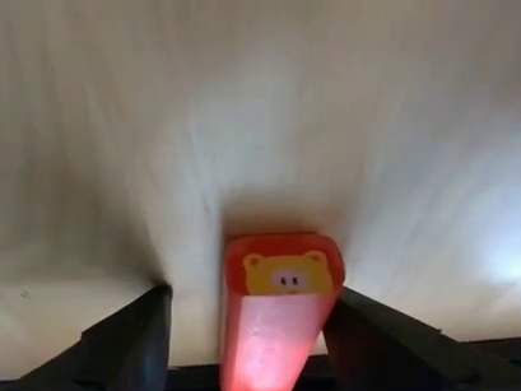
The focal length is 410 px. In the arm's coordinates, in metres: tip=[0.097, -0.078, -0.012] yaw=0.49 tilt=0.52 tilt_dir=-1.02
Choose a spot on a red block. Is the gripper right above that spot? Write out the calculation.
Red block: pixel (274, 312)
Going straight down, the gripper lands at: (246, 300)
Offset right in the image ≈ 0.003 m
Offset up in the image ≈ 0.018 m, after correcting for the viewing angle (in raw pixels, the point is below the landing spot)
Image right, in the arm's axes = (cos(yaw), sin(yaw)) = (cos(0.49), sin(0.49)) = (0.882, 0.471)
Image up, in the arm's axes = (-sin(yaw), cos(yaw)) = (-0.471, 0.882)
Move = offset right × image right + offset up × image up = 0.003 × (0.882, 0.471) + 0.018 × (-0.471, 0.882) = (-0.006, 0.017) m
Goal = tip + move = (0.097, -0.078) + (-0.006, 0.017) = (0.091, -0.061) m
Distance to move = √((-0.006)² + 0.017²) = 0.018 m
Lined up (within 0.02 m)? 0.018 < 0.02, so yes
